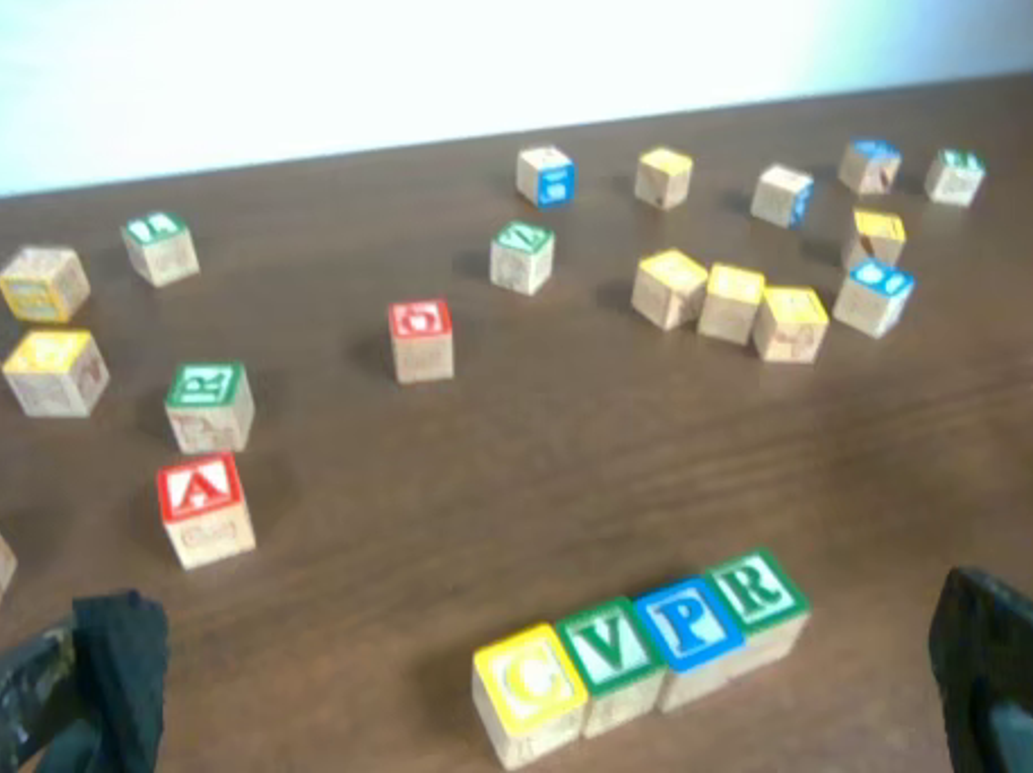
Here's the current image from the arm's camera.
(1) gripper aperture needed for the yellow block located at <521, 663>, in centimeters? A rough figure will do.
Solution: 3 cm
